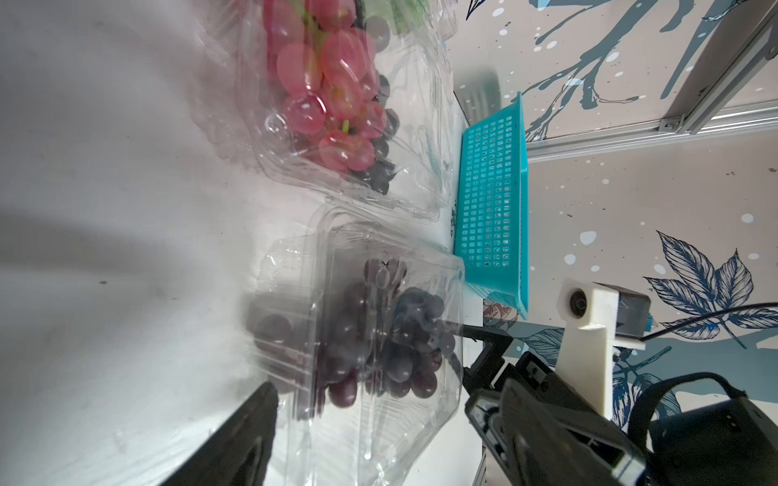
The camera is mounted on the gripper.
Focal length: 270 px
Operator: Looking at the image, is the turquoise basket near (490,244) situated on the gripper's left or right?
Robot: Right.
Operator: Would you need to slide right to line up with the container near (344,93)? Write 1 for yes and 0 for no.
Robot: 0
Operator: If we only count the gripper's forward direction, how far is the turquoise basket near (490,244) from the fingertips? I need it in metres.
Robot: Approx. 0.315m.
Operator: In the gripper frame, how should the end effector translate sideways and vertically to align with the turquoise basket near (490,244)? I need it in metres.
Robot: Right: 0.161m and down: 0.114m.
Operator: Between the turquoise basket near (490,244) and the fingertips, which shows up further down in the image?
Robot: The fingertips.
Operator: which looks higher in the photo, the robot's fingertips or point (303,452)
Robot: The robot's fingertips.
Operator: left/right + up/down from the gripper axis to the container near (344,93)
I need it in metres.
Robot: Left: 0.018m and up: 0.087m.
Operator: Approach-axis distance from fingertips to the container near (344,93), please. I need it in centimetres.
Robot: Approx. 6.7cm.
